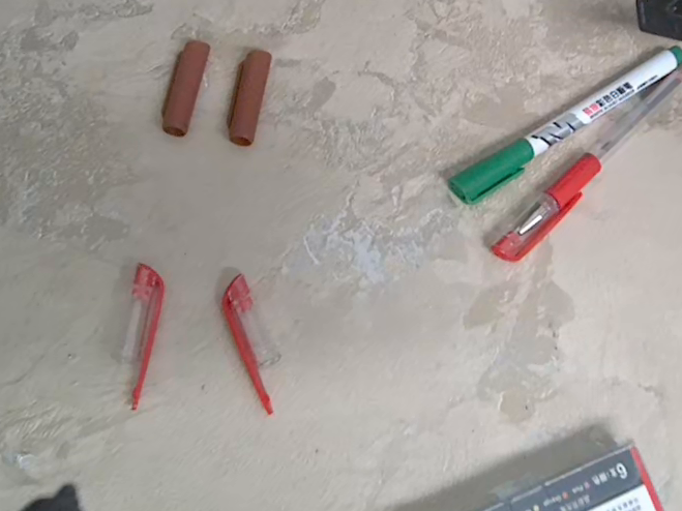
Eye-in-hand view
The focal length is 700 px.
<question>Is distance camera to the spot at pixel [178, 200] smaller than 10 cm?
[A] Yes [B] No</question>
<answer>B</answer>
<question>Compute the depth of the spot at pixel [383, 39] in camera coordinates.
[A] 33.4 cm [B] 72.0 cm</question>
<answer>A</answer>
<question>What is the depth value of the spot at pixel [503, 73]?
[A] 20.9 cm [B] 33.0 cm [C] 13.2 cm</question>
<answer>B</answer>
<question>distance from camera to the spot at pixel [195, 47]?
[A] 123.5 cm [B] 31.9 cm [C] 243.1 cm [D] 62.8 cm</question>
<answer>B</answer>
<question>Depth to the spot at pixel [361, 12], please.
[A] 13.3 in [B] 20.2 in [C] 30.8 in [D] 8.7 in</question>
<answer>A</answer>
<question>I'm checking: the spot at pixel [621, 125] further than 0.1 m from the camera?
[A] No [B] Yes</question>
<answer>B</answer>
